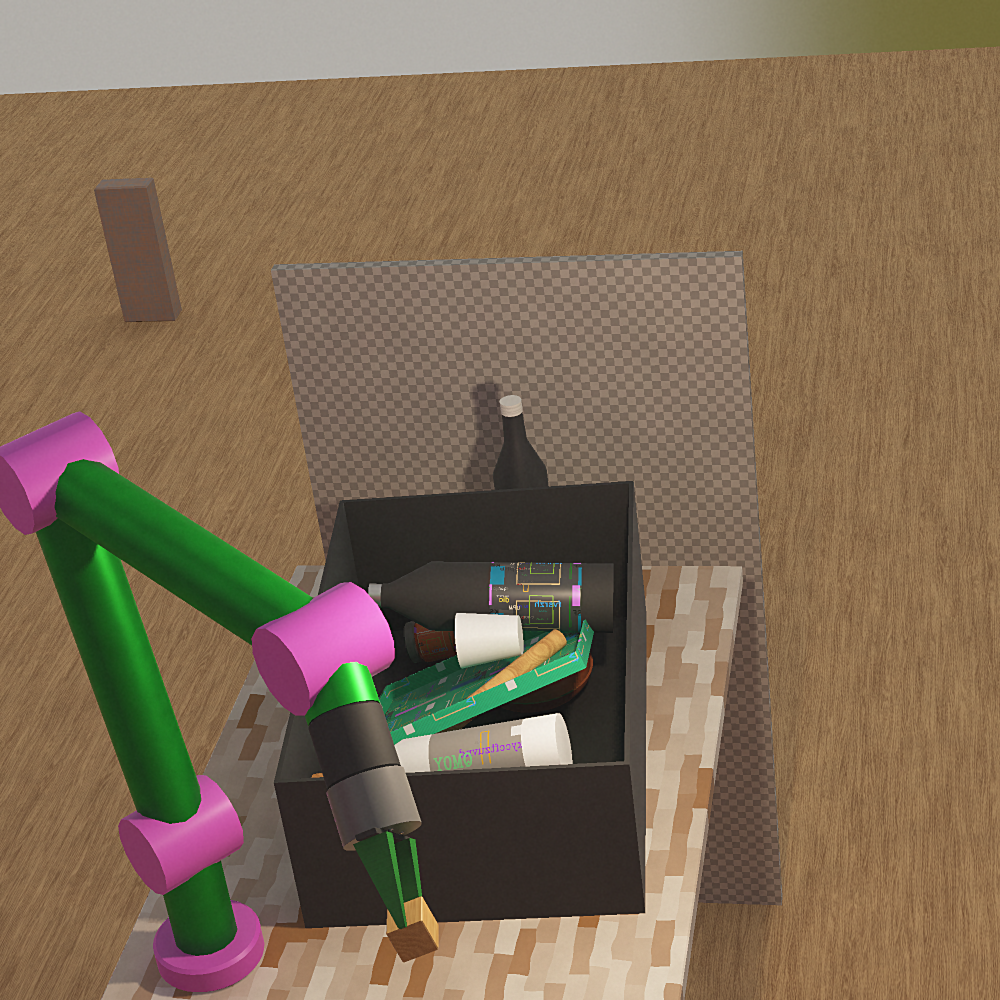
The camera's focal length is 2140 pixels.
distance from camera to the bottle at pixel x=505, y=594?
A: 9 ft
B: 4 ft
A
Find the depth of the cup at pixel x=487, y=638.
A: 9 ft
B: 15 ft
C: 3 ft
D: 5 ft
A
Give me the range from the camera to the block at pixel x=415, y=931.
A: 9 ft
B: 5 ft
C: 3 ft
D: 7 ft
D
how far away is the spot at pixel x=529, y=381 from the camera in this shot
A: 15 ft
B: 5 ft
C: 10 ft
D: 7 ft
C
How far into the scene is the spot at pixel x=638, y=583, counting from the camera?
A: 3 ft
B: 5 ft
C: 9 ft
C
